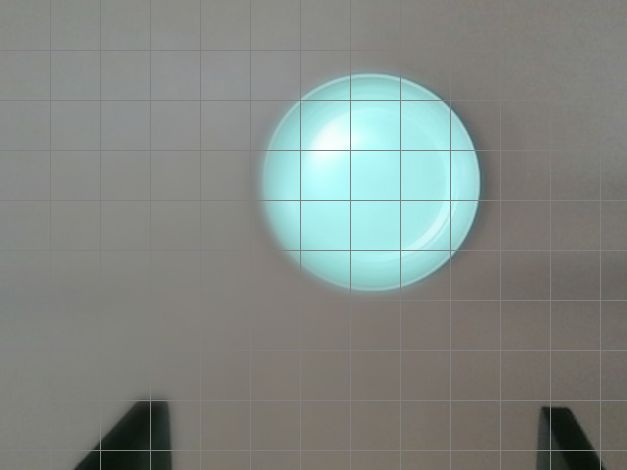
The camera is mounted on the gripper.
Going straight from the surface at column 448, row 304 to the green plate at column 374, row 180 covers 14.0 cm.
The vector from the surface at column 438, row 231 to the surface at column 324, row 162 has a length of 12.6 cm.
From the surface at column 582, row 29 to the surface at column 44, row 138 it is 52.5 cm.
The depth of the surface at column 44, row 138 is 64.3 cm.
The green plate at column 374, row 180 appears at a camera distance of 58.6 cm.
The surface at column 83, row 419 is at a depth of 68.2 cm.
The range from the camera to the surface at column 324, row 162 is 59.1 cm.
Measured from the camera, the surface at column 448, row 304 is 59.9 cm away.
